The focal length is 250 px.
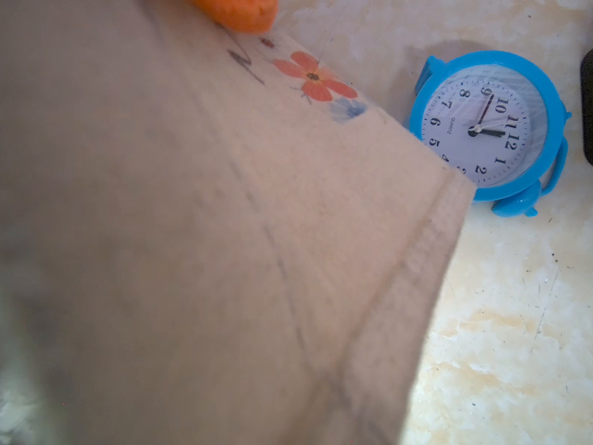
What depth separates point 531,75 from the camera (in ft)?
0.545

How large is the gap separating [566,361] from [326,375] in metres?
0.254

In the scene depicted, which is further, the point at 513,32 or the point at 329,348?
the point at 513,32

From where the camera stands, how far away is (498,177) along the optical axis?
0.177 m

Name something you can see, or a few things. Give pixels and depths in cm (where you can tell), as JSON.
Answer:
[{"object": "canvas bag", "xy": [224, 250]}, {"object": "round blue clock", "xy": [488, 127], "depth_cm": 18.0}]

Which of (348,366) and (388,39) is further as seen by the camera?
(388,39)

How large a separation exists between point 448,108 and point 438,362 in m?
0.201

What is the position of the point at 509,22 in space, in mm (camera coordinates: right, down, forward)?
(186, -162, 201)

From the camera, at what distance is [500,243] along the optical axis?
20.2 cm

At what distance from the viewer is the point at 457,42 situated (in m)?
0.211

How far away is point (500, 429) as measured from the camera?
202 mm

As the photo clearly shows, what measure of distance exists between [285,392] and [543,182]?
255mm

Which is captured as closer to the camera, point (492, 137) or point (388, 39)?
point (492, 137)

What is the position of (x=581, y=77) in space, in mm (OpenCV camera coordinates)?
(236, -112, 187)

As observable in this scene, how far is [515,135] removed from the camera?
0.174 metres

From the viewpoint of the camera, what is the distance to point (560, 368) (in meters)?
0.191

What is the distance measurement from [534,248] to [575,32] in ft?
0.562

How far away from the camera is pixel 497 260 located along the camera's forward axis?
0.202 m
